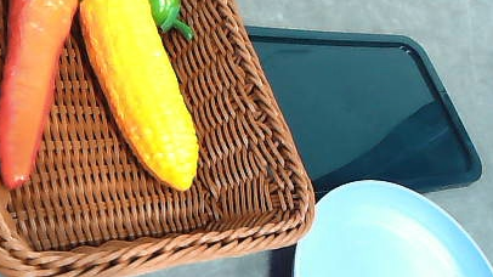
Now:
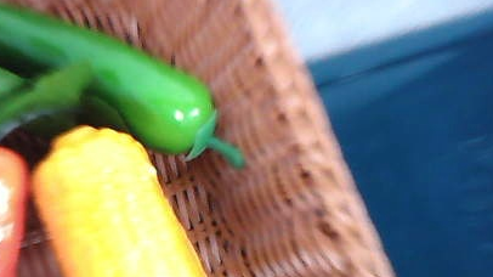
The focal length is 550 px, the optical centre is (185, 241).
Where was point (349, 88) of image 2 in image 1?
hidden
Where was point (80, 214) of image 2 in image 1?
[112, 14]
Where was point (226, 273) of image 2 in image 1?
hidden
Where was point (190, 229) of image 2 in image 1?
hidden
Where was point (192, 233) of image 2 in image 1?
hidden
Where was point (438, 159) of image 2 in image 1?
[294, 93]
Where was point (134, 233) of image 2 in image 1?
[142, 27]
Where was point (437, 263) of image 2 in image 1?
hidden
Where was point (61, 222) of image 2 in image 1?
[98, 19]
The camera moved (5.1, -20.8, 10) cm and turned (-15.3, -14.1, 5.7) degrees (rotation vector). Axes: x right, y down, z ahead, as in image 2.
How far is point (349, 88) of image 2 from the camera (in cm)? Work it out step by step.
In image 1: hidden, so can't triangulate
Estimated depth ≈ 27.3 cm
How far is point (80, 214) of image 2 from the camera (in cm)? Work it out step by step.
In image 1: (112, 14)
Lens distortion: small
Corrected for the turn = (112, 14) rotated by (15.3, 14.1, -5.7) degrees = (214, -179)
Disparity in y = -179 - 214 = -393 px
Pixels from centre = -179 - 241 = -420 px
Depth = (focal length × move down - pixels from centre × move ahead) / disparity = (550 × (-20.8) - (-420) × 10) / (-393) = (-11440 - (-4200)) / (-393) = -7240 / (-393) = 18.4 cm
